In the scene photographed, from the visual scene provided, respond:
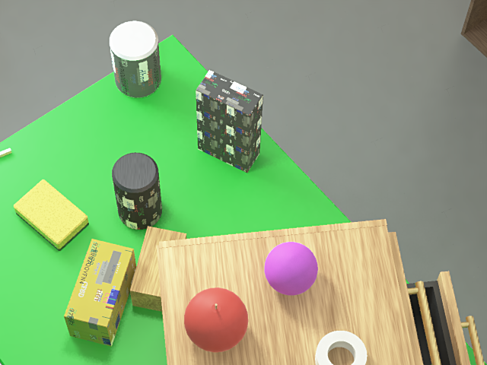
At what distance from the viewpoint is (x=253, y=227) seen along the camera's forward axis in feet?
5.529

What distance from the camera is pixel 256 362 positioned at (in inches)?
50.57

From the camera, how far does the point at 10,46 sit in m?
2.760

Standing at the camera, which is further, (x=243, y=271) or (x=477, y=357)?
(x=477, y=357)

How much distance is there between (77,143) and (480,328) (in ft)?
3.553

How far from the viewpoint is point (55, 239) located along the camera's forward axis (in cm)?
164.2

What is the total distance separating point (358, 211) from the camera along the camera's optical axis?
2555 mm

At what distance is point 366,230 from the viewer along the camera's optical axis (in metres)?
1.369

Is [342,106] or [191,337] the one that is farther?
[342,106]

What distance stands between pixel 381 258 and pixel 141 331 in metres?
0.416

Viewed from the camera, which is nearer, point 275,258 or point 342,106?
point 275,258

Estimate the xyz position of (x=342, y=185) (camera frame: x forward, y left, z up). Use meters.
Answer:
(2.587, -0.227, -0.006)

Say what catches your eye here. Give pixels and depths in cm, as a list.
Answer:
- box (228, 121): 163.0 cm
- ball (291, 268): 127.7 cm

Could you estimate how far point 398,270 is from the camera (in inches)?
53.35

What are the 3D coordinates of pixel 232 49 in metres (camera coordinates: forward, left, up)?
(2.767, 0.027, 0.325)

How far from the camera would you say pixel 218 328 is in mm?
1238

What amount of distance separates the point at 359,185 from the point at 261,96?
1023mm

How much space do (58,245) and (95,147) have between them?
183 millimetres
